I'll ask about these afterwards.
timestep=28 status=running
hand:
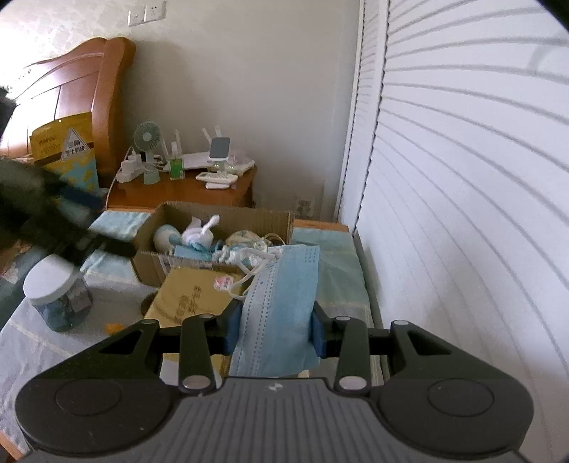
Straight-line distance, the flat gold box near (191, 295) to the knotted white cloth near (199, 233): 143 mm.
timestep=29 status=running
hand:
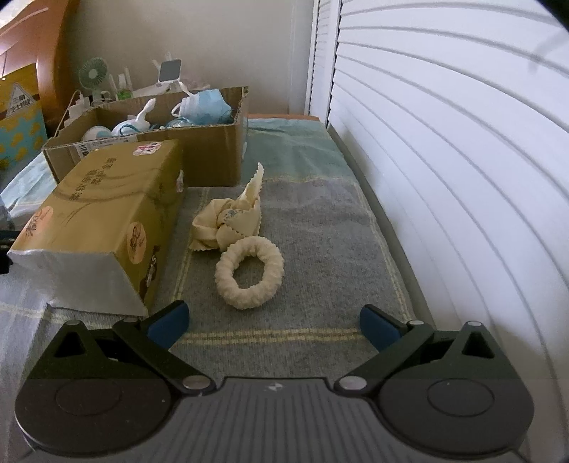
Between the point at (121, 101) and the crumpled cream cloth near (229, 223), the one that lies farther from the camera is the point at (121, 101).
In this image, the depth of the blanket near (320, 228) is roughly 200 mm.
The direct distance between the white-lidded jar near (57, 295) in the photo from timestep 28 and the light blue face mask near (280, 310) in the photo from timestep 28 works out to 308 mm.
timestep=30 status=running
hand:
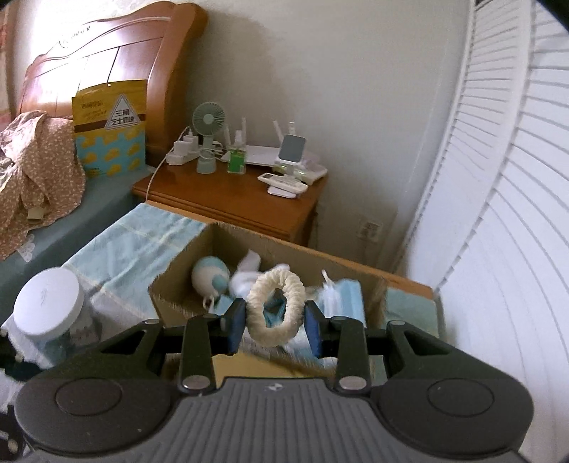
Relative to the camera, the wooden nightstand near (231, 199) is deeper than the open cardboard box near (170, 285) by 374 mm.
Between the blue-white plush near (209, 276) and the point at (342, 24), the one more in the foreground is the blue-white plush near (209, 276).
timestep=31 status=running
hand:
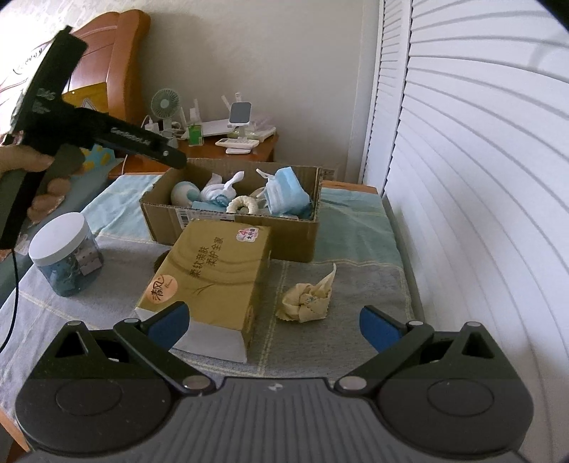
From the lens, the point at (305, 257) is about 315 mm away.
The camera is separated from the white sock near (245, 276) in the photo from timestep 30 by 295 mm.
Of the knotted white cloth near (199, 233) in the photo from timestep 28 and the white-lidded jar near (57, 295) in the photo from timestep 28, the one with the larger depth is the knotted white cloth.
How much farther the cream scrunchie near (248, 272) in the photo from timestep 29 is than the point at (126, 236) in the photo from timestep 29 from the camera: 50 mm.
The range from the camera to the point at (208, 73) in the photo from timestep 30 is 799 mm.
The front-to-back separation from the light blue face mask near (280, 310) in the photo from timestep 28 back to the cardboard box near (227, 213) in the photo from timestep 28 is 298 mm.
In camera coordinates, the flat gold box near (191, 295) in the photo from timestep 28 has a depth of 273 mm.
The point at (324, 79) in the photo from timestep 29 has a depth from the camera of 416 mm.
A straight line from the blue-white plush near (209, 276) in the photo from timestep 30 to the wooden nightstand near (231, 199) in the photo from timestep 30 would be 383 mm long.
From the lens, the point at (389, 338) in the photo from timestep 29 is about 102 mm away.
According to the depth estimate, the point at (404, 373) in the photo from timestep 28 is 55 mm from the camera.
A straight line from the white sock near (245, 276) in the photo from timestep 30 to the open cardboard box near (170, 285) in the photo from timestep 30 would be 84 mm long.
